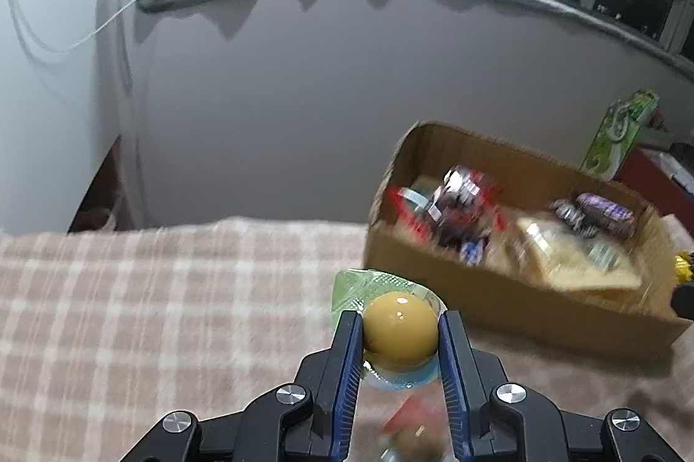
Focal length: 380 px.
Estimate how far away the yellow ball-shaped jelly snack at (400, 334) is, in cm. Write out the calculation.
Actual span ≈ 2.6 cm
Edges: (397, 291), (404, 369)
Span in the image = √((404 − 397)² + (369 − 291)²) = 78 px
Depth = focal length × actual span ÷ span in the image = 380 × 2.6 ÷ 78 = 12.7 cm
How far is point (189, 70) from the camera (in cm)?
54.2
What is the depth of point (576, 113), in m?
0.831
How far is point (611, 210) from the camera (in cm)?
30.5
